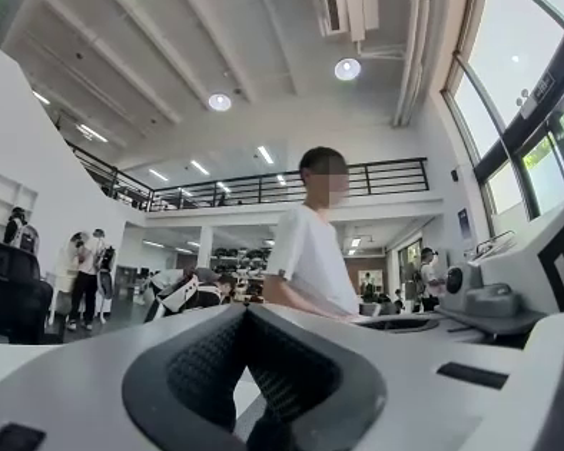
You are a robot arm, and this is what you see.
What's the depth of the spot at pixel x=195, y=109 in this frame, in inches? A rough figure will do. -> Roughly 213 in from the viewpoint.
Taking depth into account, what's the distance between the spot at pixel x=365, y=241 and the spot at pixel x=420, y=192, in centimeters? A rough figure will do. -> My estimate is 269 cm.
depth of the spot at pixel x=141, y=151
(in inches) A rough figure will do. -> That's 229 in.
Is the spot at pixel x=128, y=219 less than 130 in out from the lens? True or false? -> False
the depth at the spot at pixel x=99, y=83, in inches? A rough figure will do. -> Somewhere near 146 in.
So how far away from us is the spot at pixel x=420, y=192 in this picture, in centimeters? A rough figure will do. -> Close to 395 cm.
